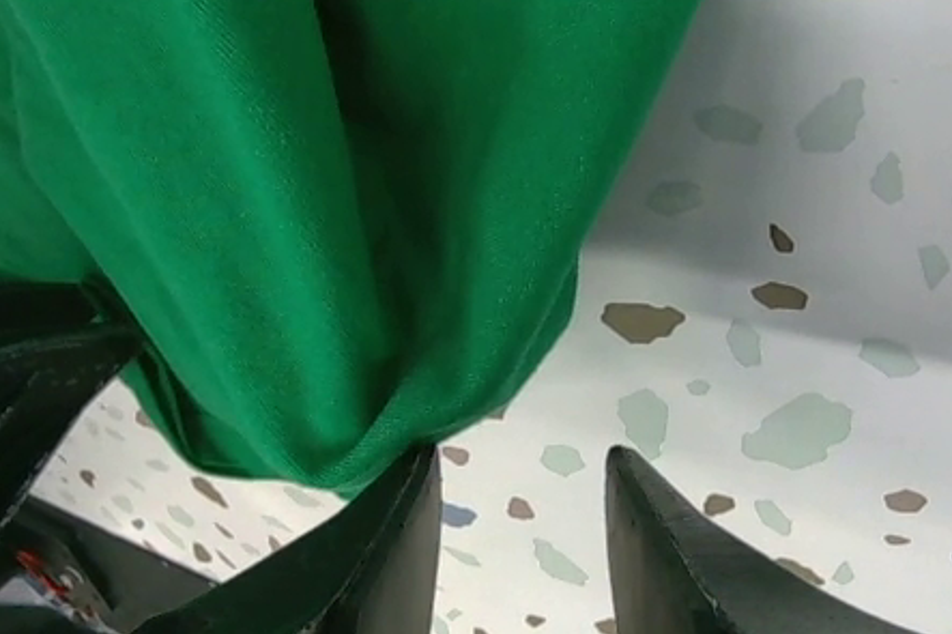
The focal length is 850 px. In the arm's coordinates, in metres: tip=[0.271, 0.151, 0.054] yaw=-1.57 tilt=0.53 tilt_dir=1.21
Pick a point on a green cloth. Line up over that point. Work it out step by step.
Green cloth: pixel (304, 87)
Going straight down, the gripper lands at: (629, 318)
Gap right in the picture ≈ -0.038 m
Gap up in the picture ≈ 0.060 m
Picture right, in the arm's axes = (cos(yaw), sin(yaw)) = (cos(-1.57), sin(-1.57)) = (0.001, -1.000)
Picture up, in the arm's axes = (-sin(yaw), cos(yaw)) = (1.000, 0.001)
Move = gap right × picture right + gap up × picture up = -0.038 × (0.001, -1.000) + 0.060 × (1.000, 0.001) = (0.060, 0.038) m
Target = tip + move = (0.271, 0.151) + (0.060, 0.038) = (0.331, 0.189) m
Distance to move = √(0.060² + 0.038²) = 0.071 m
Lined up before the move (within 0.02 m)? 0.071 ≥ 0.02, so no
